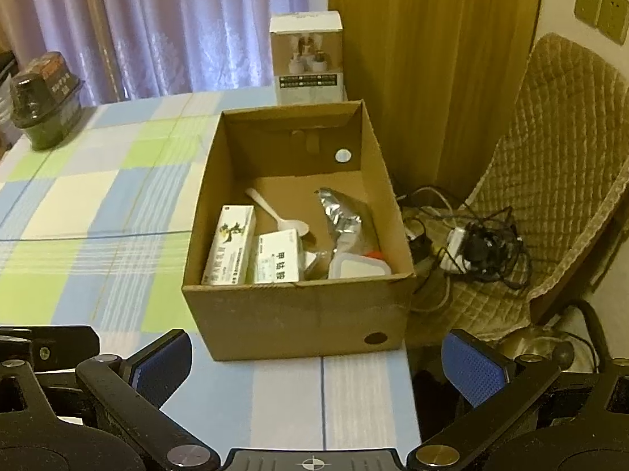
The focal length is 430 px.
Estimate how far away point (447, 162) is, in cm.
112.4
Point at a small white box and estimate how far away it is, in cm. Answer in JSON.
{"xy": [227, 263], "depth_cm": 44.9}
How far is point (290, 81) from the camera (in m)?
0.771
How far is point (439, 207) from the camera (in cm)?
113.1
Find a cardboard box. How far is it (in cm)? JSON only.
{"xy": [280, 152], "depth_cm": 65.6}
